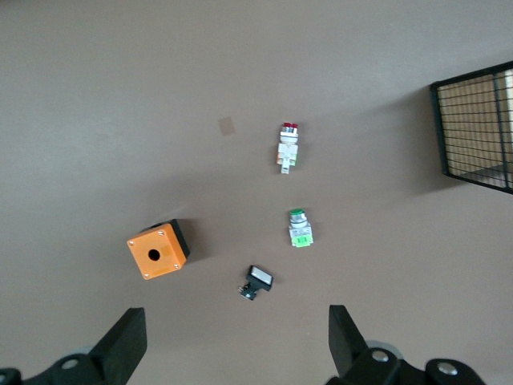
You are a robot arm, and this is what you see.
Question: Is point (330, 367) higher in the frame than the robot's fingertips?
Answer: No.

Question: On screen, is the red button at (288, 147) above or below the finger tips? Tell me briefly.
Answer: In the picture, the red button at (288, 147) is above the finger tips.

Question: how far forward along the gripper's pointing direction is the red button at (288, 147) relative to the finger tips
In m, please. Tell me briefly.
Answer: 0.353m more.

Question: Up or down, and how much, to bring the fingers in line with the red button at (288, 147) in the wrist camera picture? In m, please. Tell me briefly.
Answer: Looks like 0.111m up.

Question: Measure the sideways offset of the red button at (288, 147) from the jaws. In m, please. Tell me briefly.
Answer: Approximately 0.057m to the right.

